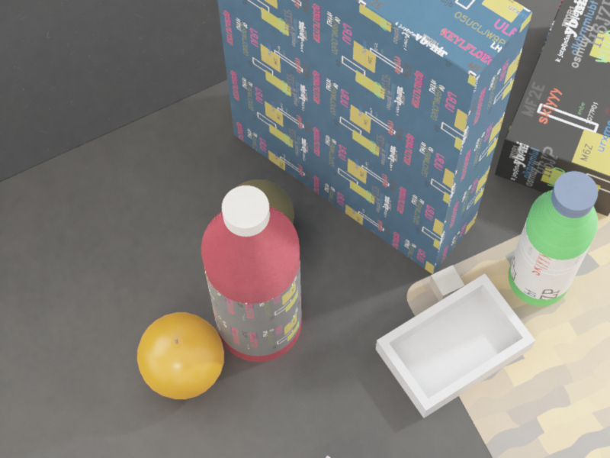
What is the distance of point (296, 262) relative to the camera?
86.3cm

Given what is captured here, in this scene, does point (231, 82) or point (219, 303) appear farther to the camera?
point (231, 82)

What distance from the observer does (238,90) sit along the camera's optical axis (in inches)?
38.87

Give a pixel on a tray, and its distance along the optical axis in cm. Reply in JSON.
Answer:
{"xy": [454, 345], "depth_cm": 98.6}

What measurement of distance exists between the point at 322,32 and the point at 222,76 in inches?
22.96

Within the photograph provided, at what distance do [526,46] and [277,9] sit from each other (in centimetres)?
34.0

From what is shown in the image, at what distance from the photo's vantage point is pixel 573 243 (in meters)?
0.90

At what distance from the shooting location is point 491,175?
3.447ft

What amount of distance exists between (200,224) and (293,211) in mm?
77

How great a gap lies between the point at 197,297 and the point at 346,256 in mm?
125

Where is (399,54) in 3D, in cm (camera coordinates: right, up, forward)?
(5.8, 10.7, 77.6)

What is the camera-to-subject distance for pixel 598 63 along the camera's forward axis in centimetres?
101.9

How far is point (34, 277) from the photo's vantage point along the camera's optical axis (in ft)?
3.33

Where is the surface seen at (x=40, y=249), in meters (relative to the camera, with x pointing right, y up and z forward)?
(-0.215, -0.016, 1.026)

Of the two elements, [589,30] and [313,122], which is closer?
[313,122]

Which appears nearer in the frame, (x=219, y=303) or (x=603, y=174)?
(x=219, y=303)

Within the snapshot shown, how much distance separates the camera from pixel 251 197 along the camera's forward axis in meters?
0.81

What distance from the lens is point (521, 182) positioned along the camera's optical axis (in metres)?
1.04
